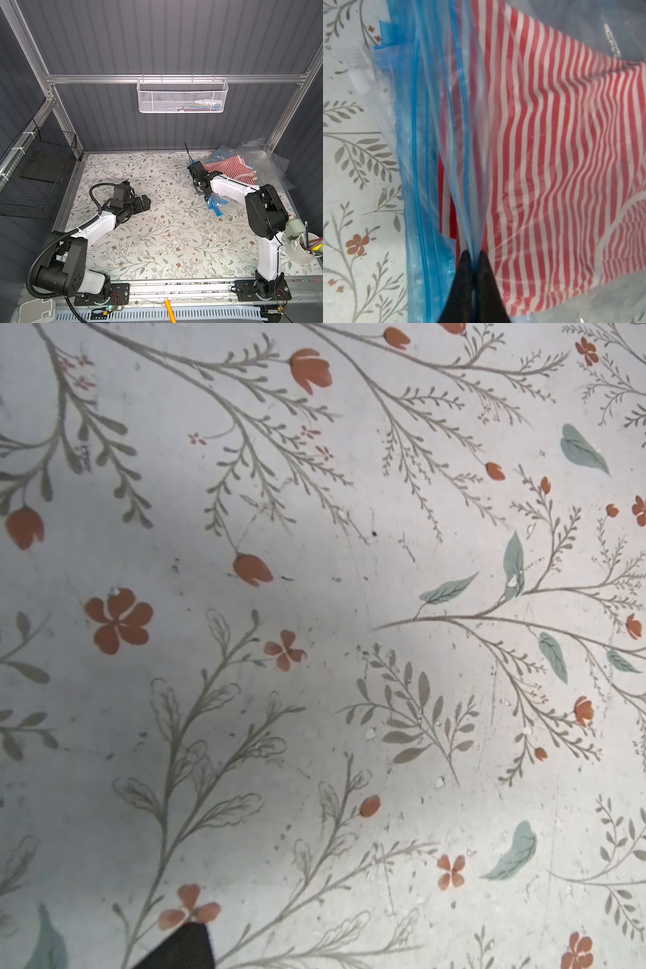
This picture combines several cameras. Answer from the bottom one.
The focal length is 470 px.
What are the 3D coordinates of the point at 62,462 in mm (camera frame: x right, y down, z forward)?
(-68, -46, 154)

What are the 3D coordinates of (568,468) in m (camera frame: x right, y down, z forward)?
(0.115, -0.079, 0.205)

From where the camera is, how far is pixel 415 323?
0.644 feet

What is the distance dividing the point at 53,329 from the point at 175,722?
0.110 metres

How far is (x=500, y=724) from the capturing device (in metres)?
0.172

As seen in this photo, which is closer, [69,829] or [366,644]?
[69,829]

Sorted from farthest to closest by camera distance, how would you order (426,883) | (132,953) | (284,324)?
1. (284,324)
2. (426,883)
3. (132,953)

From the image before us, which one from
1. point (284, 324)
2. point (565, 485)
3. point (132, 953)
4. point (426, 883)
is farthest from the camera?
point (565, 485)

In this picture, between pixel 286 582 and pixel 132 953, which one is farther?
pixel 286 582

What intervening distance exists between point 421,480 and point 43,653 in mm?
132

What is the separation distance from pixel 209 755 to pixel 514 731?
110 mm

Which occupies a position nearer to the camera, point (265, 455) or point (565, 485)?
point (265, 455)

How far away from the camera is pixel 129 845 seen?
13.9cm

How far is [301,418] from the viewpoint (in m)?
0.175

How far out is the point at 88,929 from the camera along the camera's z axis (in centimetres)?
13.3

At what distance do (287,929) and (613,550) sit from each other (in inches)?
8.01

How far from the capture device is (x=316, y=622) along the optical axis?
16.3 centimetres

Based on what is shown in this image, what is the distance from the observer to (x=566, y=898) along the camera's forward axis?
0.540 ft

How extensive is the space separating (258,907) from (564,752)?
0.417ft

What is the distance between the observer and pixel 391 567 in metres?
0.173

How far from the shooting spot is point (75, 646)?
146mm

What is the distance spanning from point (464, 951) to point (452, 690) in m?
0.087

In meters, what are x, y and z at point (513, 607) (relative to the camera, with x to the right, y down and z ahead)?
(0.079, -0.015, 0.183)
